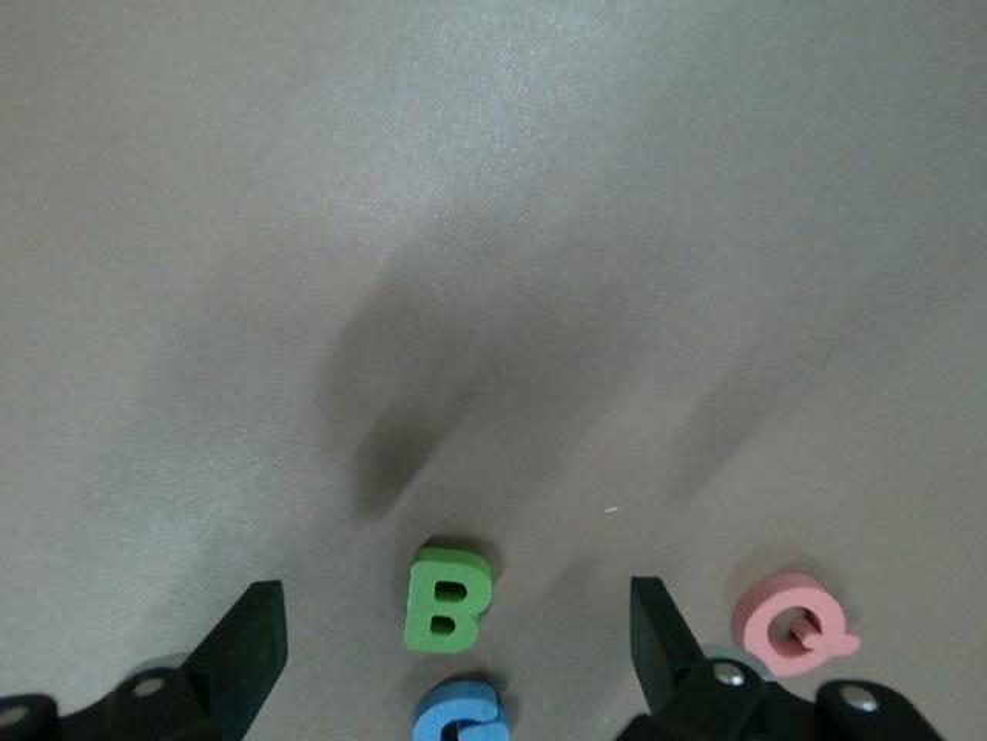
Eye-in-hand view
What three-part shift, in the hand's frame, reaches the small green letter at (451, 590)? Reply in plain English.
Go 0.1 inches left, 0.4 inches down and 0.8 inches forward.
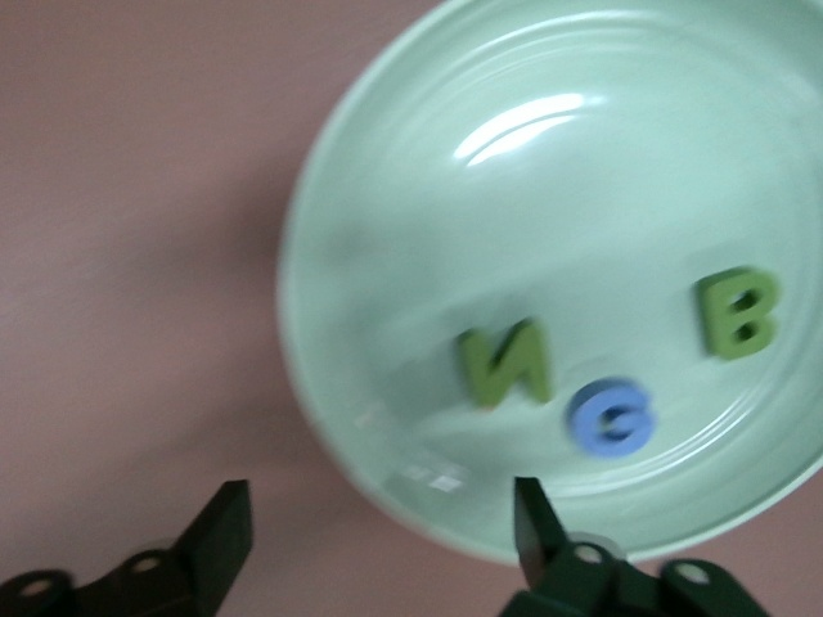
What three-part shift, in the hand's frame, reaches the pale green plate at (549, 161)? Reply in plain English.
Go 2.2 inches right, 4.3 inches up and 0.5 inches forward.
